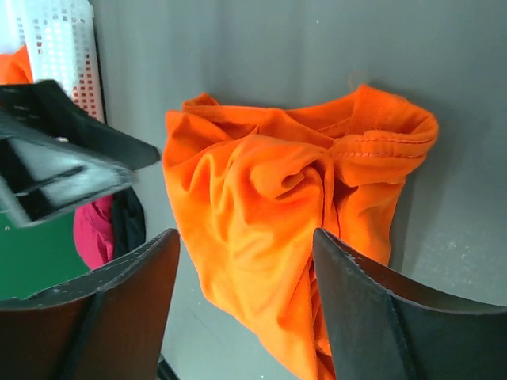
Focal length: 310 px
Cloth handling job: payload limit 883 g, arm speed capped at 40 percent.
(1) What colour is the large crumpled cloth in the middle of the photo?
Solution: The large crumpled cloth is bright orange.
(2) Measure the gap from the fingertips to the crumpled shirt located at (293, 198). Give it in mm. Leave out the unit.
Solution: 36
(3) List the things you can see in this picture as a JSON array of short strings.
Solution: ["crumpled orange cloth", "white basket with holes", "pink cloth", "black cloth", "dark gripper fingers", "blurred dark mechanical part", "grey surface", "green area"]
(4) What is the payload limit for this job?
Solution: 883 g
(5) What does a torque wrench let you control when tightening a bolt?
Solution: It lets you control how much turning force is applied to the bolt.
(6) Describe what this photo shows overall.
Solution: A crumpled orange piece of fabric lies on a grey surface, with two dark gripper fingers reaching in from the bottom edge. On the left there is a blurred dark mechanical part, a white basket with holes and something orange by it, and some pink and black cloth next to a green area.
